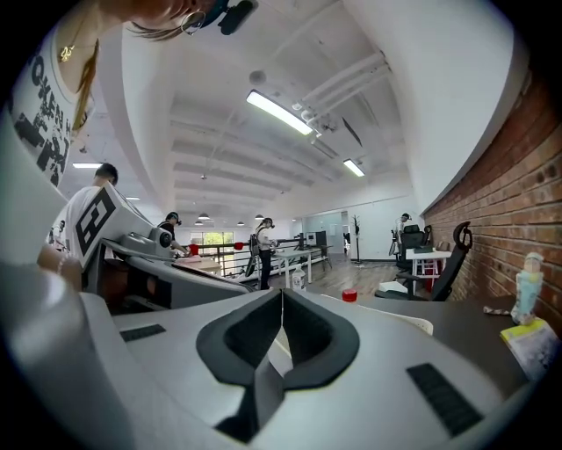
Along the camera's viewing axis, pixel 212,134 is 2.39 m out.
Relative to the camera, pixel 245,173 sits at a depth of 5.00 m.
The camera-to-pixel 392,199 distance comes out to 3.70 m.
